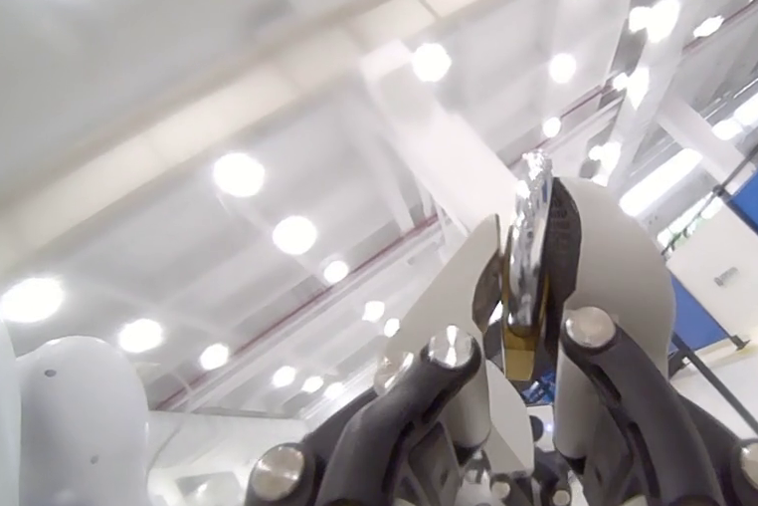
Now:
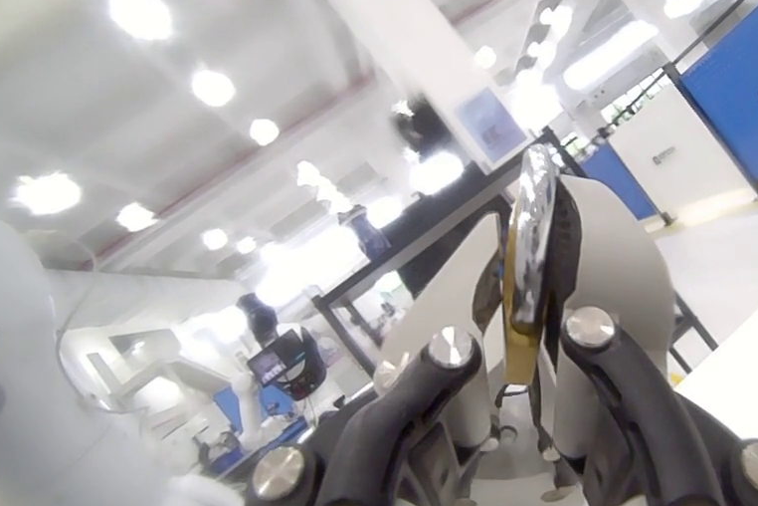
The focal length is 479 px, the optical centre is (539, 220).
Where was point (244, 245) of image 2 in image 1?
[310, 384]
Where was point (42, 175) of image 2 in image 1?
[136, 318]
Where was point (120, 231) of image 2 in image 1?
[198, 370]
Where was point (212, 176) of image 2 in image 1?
[286, 316]
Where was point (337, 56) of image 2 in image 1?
[404, 202]
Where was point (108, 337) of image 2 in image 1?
[174, 479]
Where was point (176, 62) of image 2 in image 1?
[264, 213]
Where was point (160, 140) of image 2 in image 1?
[244, 284]
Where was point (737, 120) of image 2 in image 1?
out of view
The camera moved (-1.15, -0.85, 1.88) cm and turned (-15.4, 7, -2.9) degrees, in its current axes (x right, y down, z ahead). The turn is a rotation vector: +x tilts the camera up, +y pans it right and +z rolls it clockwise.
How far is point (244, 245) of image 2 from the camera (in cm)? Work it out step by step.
Same point in image 1: (310, 384)
Lens distortion: small
Corrected for the turn = (310, 384) rotated by (15.4, -7, 2.9) degrees = (242, 242)
Disparity in y = 242 - 245 = -3 px, too small to triangulate
Depth by eye ≈ 602.3 cm
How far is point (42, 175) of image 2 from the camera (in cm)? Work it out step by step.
Same point in image 1: (136, 318)
Lens distortion: too large to triangulate
Depth by eye ≈ 366.9 cm
